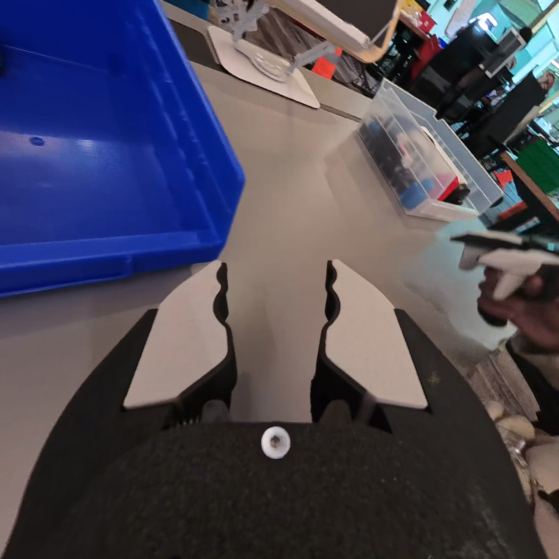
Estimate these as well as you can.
the blue bin @ 90,136 vs the bare grey counter @ 287,181 nearer camera ... blue bin
the point at 509,16 depth from viewpoint (inches) ... 171
the point at 188,348 depth (from camera) (inches) ... 3
